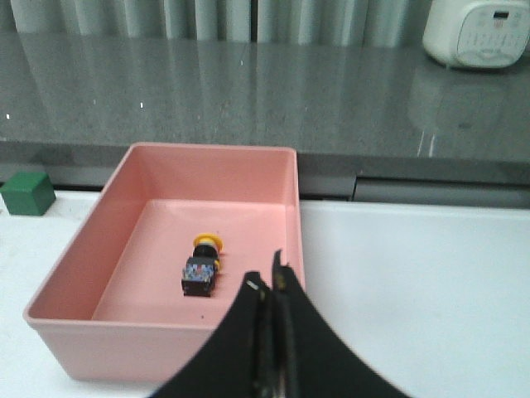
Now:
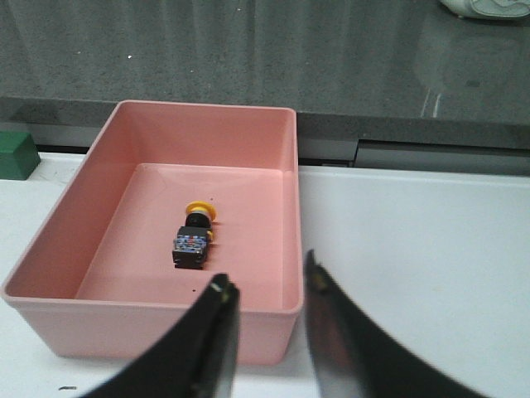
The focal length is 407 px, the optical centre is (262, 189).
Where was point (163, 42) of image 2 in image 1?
[173, 92]
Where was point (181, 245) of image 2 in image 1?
[190, 274]
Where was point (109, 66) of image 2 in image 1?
[123, 113]
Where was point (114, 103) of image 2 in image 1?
[127, 145]
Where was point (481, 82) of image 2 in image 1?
[469, 124]
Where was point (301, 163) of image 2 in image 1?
[302, 199]
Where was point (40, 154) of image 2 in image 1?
[55, 192]
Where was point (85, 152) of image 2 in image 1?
[99, 190]
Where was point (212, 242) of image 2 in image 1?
[219, 271]
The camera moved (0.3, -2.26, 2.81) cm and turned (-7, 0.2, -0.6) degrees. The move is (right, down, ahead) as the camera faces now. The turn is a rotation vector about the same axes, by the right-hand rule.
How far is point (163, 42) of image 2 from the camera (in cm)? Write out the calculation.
Same point in image 1: (173, 92)
Lens distortion: small
Without the rotation = (173, 92) rotated by (7, -0.2, 0.6) degrees = (169, 37)
Parallax in x = 169 - 163 = 6 px, too small to triangulate
Depth ≈ 71.4 cm
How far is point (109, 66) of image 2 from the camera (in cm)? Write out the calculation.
Same point in image 1: (123, 113)
Lens distortion: small
Without the rotation = (123, 113) rotated by (7, -0.2, 0.6) degrees = (118, 58)
Parallax in x = 118 - 109 = 9 px, too small to triangulate
Depth ≈ 63.8 cm
